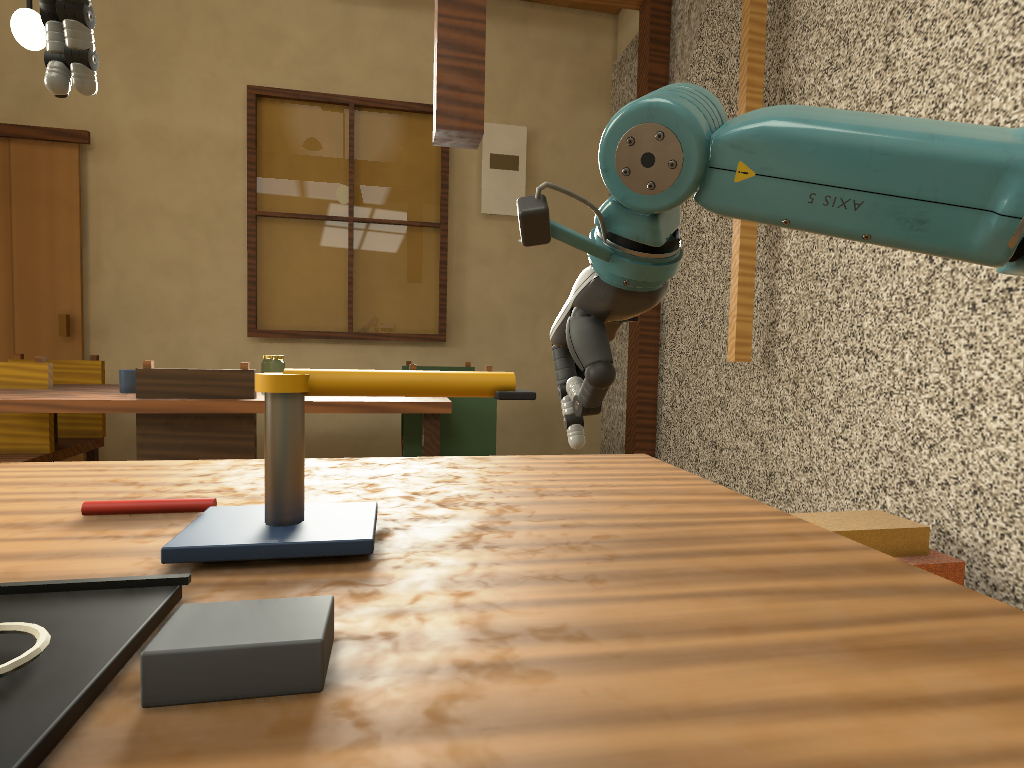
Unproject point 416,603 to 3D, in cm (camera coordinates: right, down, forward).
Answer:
(-7.1, 16.2, 43.0)

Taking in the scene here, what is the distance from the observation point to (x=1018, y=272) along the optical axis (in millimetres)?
301

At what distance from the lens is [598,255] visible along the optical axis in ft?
1.243

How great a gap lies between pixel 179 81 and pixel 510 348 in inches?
103.75

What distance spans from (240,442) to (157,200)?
210.0cm

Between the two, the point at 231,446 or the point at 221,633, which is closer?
the point at 221,633

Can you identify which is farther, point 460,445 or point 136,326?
point 136,326

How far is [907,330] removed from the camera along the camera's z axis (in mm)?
1676

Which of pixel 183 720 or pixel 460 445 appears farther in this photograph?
pixel 460 445

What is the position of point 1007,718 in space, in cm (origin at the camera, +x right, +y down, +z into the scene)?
(26.2, 17.7, 30.7)

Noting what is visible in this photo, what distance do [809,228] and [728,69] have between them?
2746mm

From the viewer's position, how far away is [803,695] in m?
0.324

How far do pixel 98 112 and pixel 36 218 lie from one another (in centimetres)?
73.1

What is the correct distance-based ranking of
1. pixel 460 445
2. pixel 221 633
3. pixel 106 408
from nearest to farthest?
pixel 221 633, pixel 106 408, pixel 460 445

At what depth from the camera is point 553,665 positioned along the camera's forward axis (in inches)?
13.74

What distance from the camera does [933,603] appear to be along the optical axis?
45.1 cm

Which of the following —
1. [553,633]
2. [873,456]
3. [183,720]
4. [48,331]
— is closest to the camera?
[183,720]

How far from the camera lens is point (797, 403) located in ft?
6.982

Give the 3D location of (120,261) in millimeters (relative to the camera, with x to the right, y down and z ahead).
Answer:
(-2395, -749, 3557)

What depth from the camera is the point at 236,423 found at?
2.386 meters

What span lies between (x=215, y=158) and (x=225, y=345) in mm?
1165

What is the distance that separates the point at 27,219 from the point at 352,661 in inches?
166.67

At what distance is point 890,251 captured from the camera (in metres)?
1.736
